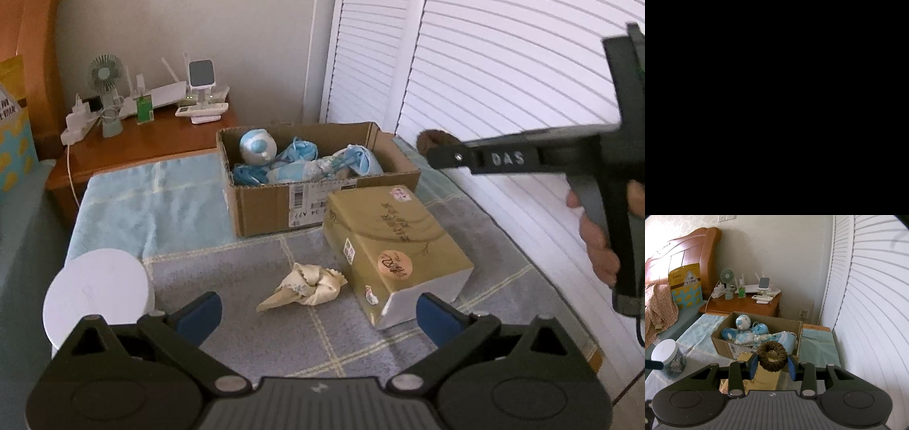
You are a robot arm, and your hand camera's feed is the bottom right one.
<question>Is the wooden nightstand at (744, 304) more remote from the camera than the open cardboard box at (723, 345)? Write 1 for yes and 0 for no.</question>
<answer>1</answer>
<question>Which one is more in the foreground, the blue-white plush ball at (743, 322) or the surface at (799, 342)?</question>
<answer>surface at (799, 342)</answer>
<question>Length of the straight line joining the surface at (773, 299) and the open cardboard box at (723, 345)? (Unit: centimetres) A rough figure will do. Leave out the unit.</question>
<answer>59</answer>
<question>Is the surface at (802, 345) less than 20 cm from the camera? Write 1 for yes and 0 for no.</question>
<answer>0</answer>
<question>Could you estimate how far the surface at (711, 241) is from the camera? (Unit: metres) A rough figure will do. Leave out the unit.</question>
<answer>0.67</answer>
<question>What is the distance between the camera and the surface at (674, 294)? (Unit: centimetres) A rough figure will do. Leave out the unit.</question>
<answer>64</answer>
